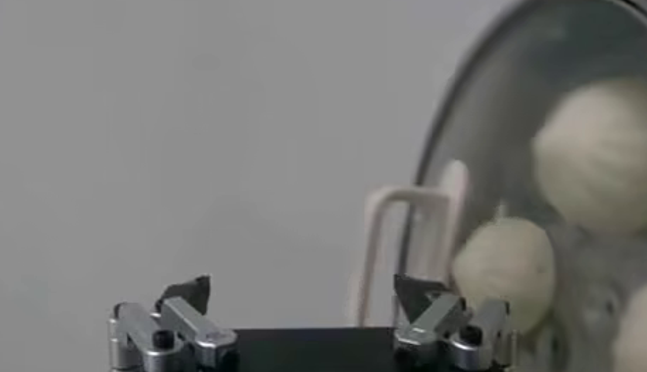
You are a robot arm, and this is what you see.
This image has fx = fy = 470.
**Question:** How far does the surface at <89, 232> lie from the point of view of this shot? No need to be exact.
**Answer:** approx. 54 cm

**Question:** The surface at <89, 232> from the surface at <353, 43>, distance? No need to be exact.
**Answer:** approx. 40 cm

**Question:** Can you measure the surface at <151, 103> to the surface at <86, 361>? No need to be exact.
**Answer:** approx. 33 cm

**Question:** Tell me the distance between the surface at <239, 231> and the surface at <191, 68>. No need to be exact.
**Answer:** approx. 21 cm

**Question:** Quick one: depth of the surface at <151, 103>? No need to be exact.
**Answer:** approx. 54 cm

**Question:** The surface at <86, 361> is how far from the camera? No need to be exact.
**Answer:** approx. 55 cm

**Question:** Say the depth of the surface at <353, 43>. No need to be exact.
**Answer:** approx. 57 cm

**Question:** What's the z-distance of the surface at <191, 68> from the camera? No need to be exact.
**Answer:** approx. 55 cm

